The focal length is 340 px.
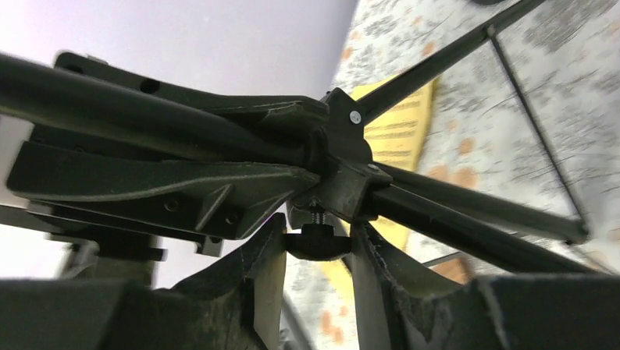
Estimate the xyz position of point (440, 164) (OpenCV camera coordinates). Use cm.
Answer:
(15.7, -1.2, 40.3)

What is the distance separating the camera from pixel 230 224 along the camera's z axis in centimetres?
16.9

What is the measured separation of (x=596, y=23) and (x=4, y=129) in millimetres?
414

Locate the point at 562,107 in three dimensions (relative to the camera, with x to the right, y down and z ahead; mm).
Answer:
(222, -60, 287)

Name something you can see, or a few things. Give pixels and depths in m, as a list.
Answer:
- small black screw knob [318,240]: 0.138 m
- tripod hub [341,167]: 0.134 m

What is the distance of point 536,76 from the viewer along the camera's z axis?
31.5cm

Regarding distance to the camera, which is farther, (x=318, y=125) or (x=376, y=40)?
(x=376, y=40)

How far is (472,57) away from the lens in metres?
0.391

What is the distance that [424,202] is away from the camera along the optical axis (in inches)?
5.13

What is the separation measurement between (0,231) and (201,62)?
0.459 m

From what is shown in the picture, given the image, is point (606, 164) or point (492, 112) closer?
point (606, 164)

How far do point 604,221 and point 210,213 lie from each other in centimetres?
28.0

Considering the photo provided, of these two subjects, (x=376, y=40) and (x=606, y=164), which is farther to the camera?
(x=376, y=40)

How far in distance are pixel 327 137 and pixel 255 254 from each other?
0.064 meters

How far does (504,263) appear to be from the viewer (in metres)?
0.121

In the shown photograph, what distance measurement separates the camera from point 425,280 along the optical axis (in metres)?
0.074

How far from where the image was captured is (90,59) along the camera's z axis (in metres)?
0.154

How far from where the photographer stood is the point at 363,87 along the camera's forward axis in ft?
1.957
